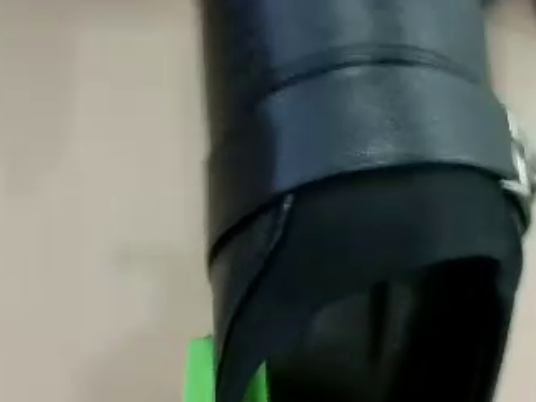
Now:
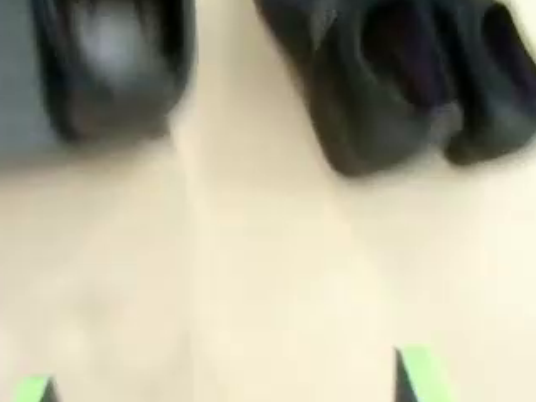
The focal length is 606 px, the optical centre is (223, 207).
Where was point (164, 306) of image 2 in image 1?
hidden
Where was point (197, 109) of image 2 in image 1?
out of view
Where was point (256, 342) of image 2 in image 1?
hidden
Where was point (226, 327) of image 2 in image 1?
hidden
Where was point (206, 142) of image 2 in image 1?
out of view
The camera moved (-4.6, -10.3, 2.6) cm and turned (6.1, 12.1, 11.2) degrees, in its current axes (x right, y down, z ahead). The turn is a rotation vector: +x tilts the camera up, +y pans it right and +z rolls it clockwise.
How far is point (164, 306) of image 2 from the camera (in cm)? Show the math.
In image 1: hidden, so can't triangulate
Depth by eye ~ 38.0 cm
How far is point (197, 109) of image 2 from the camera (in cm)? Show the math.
In image 1: out of view, so can't triangulate
Depth by eye ~ 42.4 cm
